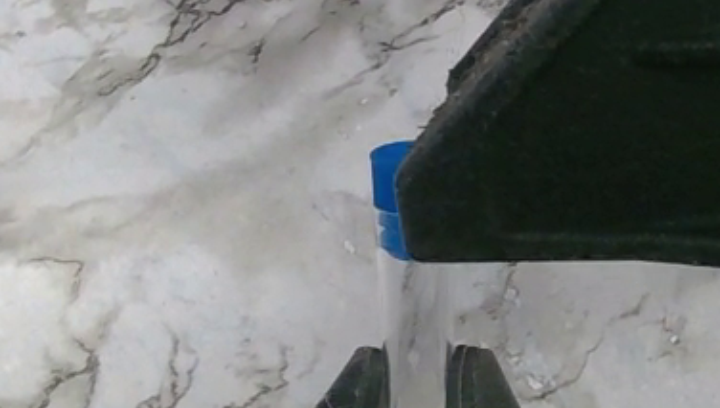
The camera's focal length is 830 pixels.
Query: Check whether the distance from the camera to the spot at (449, 200) exceeds 20 cm.
Result: No
Query: dist the spot at (594, 385) to the spot at (542, 251)? Answer in cm.
Result: 18.7
Query: quick check: the spot at (548, 83) or the spot at (136, 69) closer to cam?
Result: spot at (548, 83)
Query: does the spot at (286, 92) sit closer to the lens than the spot at (542, 251) does
Result: No
Query: Estimate depth: the spot at (165, 261). Answer in cm.
Result: 25.9
Query: depth of the spot at (594, 385)
Answer in cm.
Result: 26.8
Query: If you measured straight from the spot at (449, 200) to the spot at (548, 83) with a ruler, what would you get? Answer in cm.
Result: 1.8
